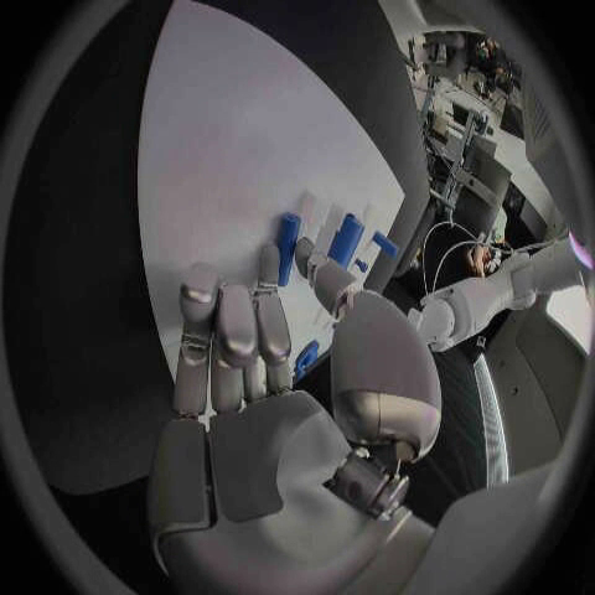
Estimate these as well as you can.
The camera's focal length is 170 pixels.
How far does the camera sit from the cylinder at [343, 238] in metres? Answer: 0.157
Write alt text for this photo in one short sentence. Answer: A grey robotic hand reaches over a white surface with several small blue pieces on it.
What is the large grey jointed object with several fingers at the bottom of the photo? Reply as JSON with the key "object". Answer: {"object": "robotic hand"}
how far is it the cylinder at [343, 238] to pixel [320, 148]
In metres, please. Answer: 0.073
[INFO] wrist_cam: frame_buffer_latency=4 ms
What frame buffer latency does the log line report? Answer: 4 ms
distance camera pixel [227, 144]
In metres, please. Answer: 0.072
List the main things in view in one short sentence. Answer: In view are a robotic hand, a white surface, several blue pieces, a light-coloured robotic arm, and a cluttered background with cables.
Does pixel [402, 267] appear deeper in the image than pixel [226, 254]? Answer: yes
